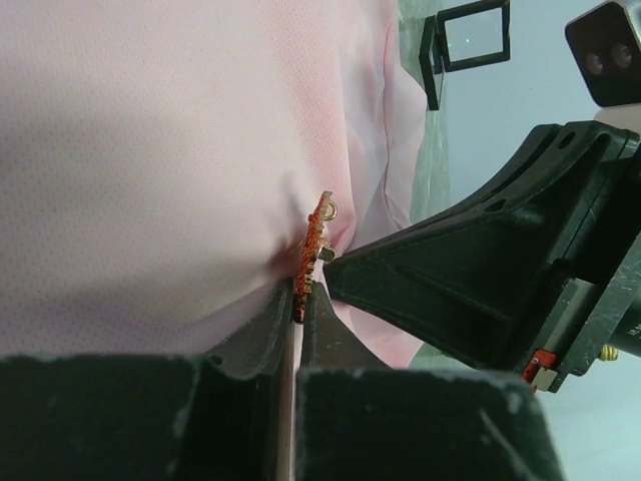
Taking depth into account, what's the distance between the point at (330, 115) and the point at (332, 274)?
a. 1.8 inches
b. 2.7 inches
b. 2.7 inches
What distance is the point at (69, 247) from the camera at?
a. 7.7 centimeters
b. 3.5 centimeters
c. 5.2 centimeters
a. 7.7 centimeters
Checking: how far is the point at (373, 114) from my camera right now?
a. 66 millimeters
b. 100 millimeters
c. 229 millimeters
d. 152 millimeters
c. 229 millimeters
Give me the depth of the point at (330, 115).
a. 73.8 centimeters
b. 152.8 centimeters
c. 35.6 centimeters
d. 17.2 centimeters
d. 17.2 centimeters
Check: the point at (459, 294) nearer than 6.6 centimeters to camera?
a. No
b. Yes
a. No
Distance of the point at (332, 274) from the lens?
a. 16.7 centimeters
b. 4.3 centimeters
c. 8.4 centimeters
a. 16.7 centimeters
